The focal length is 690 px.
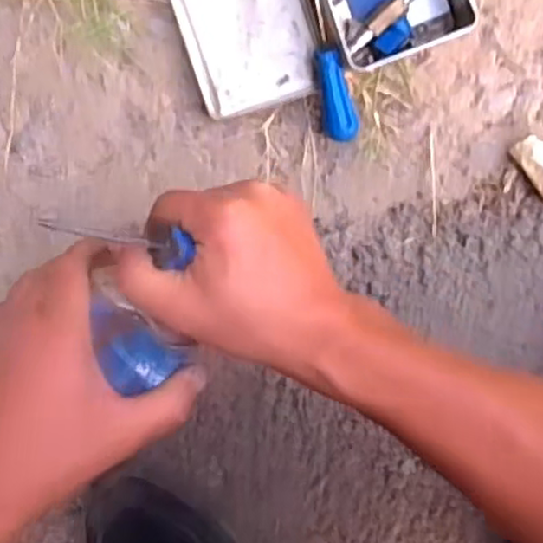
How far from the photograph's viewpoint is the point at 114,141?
0.545 metres

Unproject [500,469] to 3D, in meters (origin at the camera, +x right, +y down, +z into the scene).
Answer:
(0.094, 0.081, 0.324)

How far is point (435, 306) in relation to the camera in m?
0.566

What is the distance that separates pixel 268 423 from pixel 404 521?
5.02 inches

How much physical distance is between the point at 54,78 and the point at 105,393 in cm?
30.6

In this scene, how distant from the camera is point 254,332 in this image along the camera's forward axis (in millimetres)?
324

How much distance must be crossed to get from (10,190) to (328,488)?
13.39 inches

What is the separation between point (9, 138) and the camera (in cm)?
53.4

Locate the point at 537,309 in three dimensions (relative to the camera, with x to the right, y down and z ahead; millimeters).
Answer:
(199, 25, 572)

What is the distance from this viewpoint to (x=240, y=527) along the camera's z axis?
56.4 centimetres

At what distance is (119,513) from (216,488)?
8.0 cm

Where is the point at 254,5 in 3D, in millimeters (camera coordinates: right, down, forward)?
(-14, -212, 529)

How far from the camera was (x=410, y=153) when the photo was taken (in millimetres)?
572

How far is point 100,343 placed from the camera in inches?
13.65

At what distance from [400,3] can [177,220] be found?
0.999 ft

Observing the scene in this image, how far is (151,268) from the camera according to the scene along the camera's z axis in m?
0.318

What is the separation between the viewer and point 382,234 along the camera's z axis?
57.1 cm
